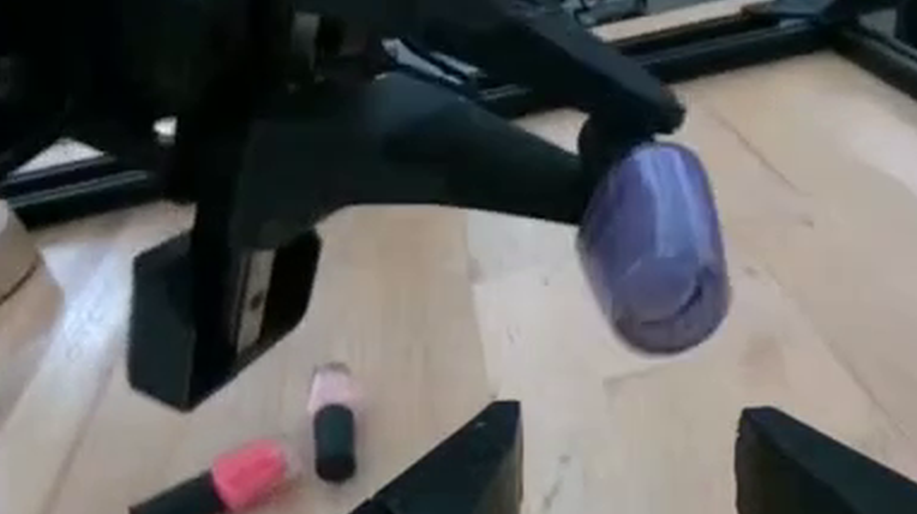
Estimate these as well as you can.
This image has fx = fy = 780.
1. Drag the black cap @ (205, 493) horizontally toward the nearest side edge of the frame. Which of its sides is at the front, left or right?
Left
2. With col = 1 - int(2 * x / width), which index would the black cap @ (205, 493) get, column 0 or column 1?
Column 1
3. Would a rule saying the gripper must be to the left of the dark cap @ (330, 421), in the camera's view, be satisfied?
No
